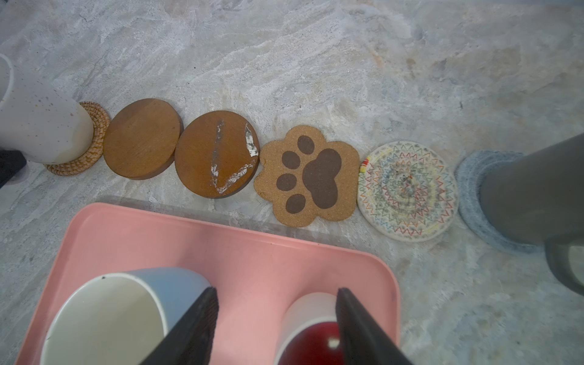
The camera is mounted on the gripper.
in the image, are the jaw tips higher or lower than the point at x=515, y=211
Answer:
lower
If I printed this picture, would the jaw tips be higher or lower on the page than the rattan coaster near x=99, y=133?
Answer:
lower
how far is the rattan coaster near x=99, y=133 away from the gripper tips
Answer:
0.346 m
